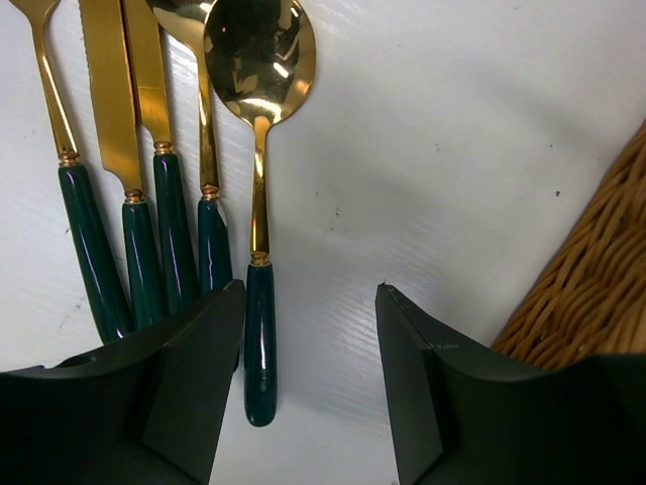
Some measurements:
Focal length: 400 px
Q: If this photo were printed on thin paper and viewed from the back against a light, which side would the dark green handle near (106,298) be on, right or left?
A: Right
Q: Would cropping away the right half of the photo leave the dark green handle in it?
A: Yes
